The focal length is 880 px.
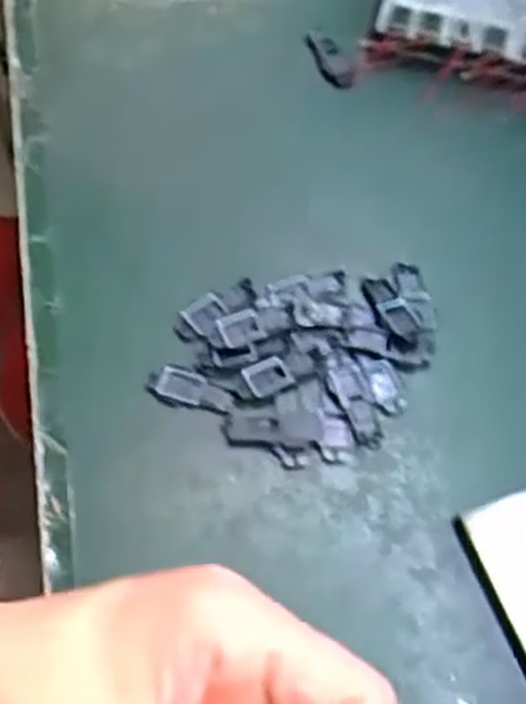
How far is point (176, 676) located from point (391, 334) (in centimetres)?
22.6

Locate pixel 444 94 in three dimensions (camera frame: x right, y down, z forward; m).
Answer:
(0.090, -0.124, 0.468)

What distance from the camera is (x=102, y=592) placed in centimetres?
20.3

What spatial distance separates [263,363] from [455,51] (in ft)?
0.647

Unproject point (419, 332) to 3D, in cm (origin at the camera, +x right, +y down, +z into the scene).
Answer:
(6.7, -0.7, 38.8)

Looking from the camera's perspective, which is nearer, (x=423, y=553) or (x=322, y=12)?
(x=423, y=553)

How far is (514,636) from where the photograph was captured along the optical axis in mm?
325

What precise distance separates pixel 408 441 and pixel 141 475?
0.112 metres

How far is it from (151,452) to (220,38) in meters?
0.228

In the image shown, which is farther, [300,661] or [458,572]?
[458,572]

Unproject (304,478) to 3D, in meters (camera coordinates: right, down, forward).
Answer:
(0.017, 0.052, 0.354)

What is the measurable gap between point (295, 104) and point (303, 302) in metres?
0.133

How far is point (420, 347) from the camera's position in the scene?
386 millimetres

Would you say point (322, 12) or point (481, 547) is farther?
point (322, 12)

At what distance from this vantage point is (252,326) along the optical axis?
1.254 feet

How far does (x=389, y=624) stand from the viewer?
0.325 m

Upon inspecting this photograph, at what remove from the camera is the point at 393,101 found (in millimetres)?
472

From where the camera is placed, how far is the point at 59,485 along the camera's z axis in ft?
1.153

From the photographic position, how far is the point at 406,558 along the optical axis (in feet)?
1.113

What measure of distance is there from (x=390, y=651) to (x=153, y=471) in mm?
116

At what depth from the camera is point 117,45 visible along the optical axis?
18.60 inches

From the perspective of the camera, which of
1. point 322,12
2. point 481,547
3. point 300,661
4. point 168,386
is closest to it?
point 300,661

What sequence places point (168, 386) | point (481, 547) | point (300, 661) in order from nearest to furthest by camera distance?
point (300, 661) < point (481, 547) < point (168, 386)
